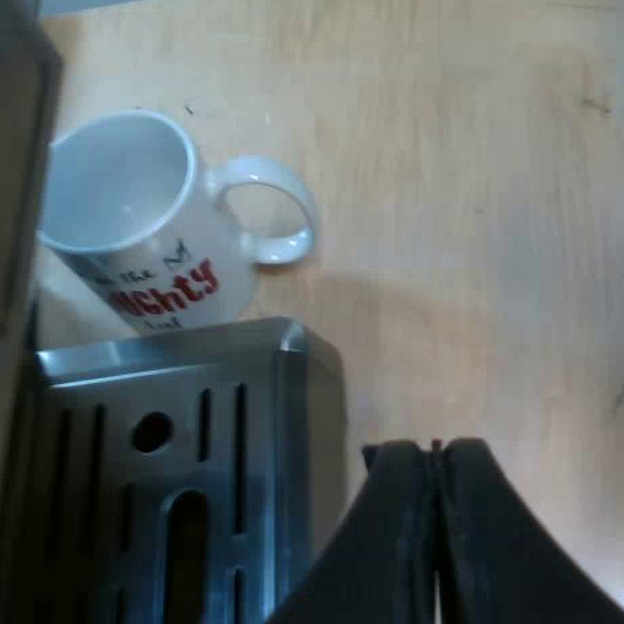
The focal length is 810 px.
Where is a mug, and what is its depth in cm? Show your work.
Position in the image: (120, 209)
Edges: (80, 126), (251, 286)
Apparent size = sqrt((251 - 80)^2 + (286 - 126)^2) = 234 px
True size ≈ 11.2 cm
Depth = focal length * true size / apparent size = 810 * 11.2 / 234 = 38.8 cm
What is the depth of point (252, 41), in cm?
53.3
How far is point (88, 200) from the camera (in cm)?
40.5
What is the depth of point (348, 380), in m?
0.411
